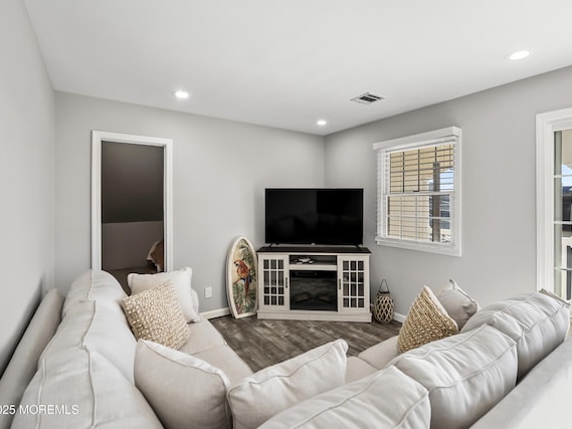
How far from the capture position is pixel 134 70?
251 cm

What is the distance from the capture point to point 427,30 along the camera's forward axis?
6.04 feet

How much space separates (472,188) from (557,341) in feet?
6.31

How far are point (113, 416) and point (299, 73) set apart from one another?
8.23 feet

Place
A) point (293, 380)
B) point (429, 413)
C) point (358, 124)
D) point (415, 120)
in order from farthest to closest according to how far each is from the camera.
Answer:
point (358, 124) > point (415, 120) > point (293, 380) > point (429, 413)

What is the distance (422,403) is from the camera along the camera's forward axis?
0.74 meters

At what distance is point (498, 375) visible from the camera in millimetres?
970

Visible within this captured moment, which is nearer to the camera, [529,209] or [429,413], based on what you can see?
[429,413]

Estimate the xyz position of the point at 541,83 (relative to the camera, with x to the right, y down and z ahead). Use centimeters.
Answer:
(215, -110, 238)

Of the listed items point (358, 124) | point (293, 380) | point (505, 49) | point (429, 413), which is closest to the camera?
point (429, 413)

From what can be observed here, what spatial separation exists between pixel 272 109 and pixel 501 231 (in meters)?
2.67

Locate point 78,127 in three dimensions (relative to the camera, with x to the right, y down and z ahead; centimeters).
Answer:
(-205, -87, 306)

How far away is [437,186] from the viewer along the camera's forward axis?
3247 mm

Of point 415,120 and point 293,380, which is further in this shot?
point 415,120

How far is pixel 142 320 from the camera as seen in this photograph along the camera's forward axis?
6.15ft

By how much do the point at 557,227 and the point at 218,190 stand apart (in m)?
3.49

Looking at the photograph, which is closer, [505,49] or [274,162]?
[505,49]

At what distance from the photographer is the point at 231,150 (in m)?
3.91

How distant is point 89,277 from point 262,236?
7.49 ft

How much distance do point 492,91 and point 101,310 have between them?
11.5 ft

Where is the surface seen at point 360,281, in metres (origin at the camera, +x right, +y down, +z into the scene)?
(0.94, 0.85, 3.69)

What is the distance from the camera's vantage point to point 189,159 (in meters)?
3.63

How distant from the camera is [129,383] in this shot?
98 cm
